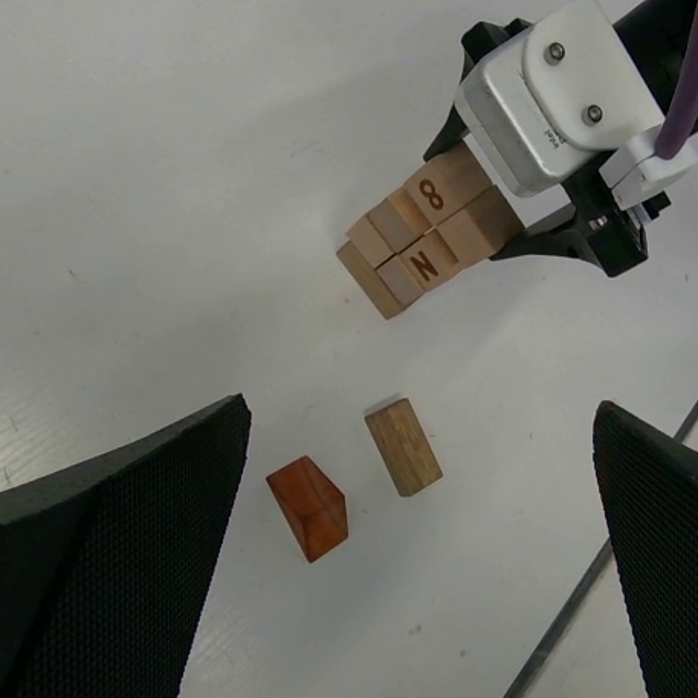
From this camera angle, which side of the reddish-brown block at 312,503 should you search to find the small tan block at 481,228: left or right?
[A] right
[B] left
A
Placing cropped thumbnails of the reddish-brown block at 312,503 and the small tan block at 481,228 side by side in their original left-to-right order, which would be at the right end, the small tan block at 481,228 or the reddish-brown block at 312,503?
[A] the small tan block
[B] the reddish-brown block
A
